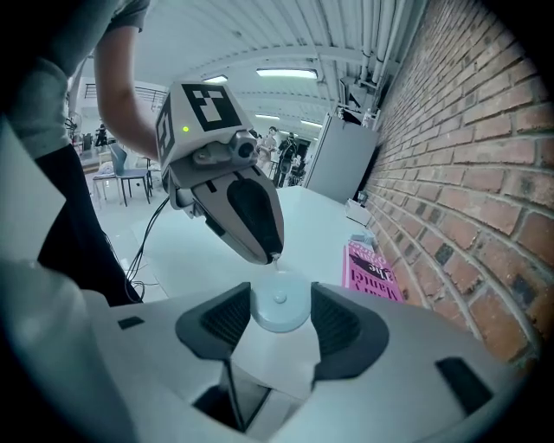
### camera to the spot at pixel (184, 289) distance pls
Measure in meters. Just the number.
0.160

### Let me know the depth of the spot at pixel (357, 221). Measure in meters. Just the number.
0.732

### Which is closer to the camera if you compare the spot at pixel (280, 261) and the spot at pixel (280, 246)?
spot at pixel (280, 246)

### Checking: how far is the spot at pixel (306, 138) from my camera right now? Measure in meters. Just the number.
3.973

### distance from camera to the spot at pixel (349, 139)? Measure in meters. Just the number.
1.031

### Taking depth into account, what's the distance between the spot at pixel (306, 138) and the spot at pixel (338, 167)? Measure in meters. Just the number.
3.625

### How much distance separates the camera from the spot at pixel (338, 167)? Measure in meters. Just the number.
1.157

